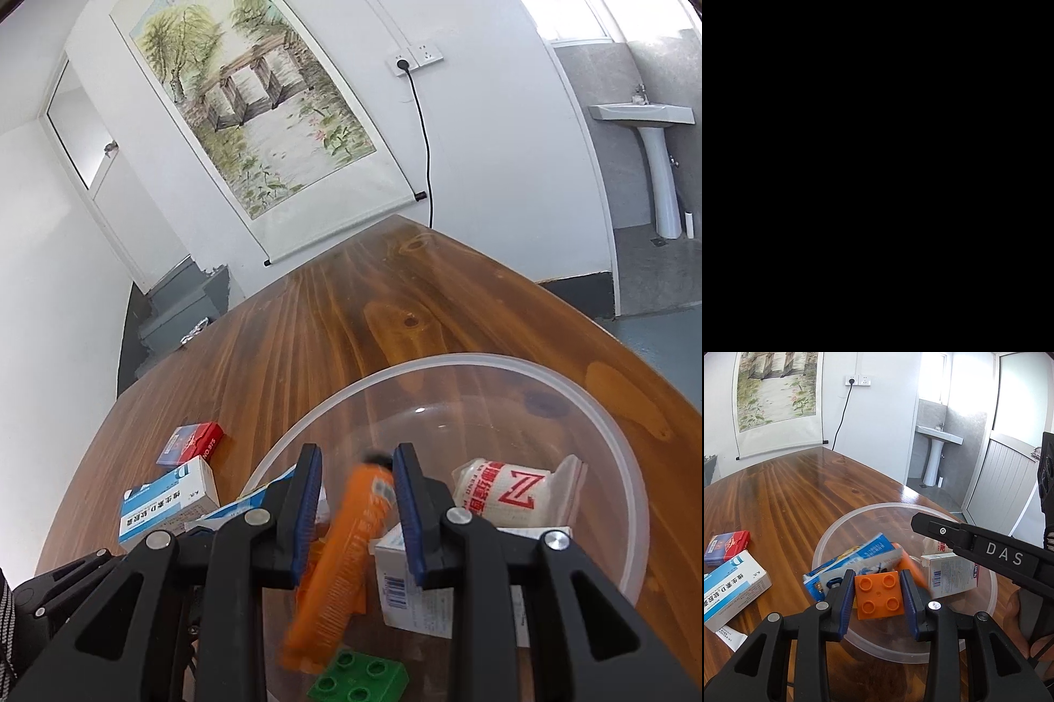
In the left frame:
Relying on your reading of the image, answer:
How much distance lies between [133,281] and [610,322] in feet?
9.08

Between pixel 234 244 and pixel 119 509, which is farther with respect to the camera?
pixel 234 244

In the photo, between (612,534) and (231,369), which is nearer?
(612,534)

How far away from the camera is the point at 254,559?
0.06 metres

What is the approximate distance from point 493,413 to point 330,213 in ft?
3.90

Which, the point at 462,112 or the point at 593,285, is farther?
the point at 593,285

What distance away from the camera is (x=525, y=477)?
0.377 feet

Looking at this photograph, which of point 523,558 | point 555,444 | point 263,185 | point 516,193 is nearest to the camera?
point 523,558

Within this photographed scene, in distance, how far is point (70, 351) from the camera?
1445 mm

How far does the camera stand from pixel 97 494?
413 millimetres

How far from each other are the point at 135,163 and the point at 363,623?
6.419 feet

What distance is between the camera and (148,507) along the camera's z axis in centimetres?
23.9

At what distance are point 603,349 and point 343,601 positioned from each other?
21.5 centimetres

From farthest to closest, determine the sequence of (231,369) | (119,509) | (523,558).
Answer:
(231,369) > (119,509) > (523,558)

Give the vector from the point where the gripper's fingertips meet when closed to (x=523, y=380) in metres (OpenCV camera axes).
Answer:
(0.093, -0.028, 0.039)

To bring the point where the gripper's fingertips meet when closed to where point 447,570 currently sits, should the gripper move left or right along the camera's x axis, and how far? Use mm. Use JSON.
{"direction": "right", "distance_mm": 20}

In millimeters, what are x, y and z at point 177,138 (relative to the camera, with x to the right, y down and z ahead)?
(-779, -970, 1128)

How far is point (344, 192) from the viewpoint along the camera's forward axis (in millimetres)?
1139

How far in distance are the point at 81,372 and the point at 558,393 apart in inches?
85.79

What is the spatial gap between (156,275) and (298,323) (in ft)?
6.37

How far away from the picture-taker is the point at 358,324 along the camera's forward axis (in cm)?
37.6

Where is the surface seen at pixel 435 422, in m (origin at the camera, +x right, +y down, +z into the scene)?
(0.055, 0.046, 0.207)

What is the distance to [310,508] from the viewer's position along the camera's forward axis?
89 millimetres

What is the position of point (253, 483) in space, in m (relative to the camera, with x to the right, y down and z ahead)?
(-0.066, 0.088, 0.202)

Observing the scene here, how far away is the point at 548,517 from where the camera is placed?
0.326 ft

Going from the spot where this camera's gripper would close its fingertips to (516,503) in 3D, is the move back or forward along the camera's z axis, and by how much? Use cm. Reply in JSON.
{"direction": "back", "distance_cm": 1.9}

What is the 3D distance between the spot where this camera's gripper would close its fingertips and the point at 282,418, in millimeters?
196
